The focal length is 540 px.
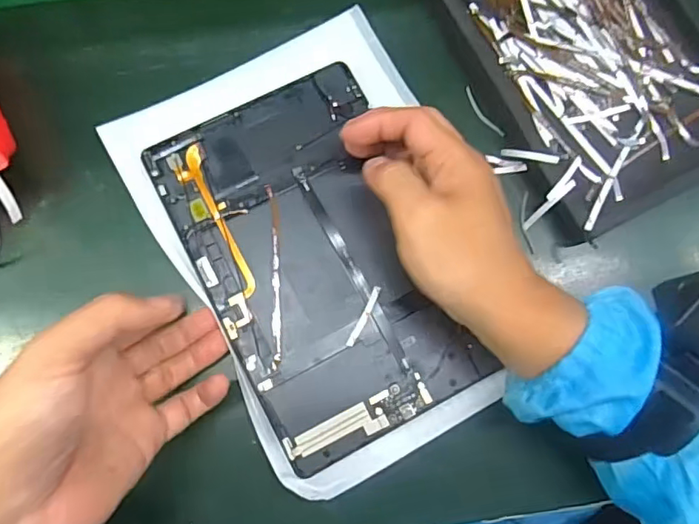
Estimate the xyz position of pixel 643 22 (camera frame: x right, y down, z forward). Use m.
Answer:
(0.206, -0.167, 0.383)

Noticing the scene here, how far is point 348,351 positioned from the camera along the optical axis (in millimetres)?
346

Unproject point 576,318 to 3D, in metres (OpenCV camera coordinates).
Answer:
(0.118, 0.030, 0.285)

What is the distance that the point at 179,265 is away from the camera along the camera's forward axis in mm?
350

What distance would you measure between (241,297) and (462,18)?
240mm

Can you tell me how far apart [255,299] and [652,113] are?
0.968ft

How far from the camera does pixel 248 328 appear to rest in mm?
346

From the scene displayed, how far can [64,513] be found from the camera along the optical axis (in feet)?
0.744

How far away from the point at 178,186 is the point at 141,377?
12.7 centimetres

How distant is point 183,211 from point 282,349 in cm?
11.2

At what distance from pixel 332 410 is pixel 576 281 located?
182 millimetres

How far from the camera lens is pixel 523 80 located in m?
0.375

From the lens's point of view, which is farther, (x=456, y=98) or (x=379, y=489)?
(x=456, y=98)

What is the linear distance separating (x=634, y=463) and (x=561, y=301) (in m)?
0.094

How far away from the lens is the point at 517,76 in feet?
1.235

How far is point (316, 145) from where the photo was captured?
14.65 inches

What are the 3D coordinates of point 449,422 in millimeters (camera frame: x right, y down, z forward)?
(63, 102, 345)

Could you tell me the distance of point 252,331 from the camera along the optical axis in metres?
0.346

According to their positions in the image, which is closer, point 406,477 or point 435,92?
point 406,477

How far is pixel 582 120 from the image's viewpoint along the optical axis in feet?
1.221
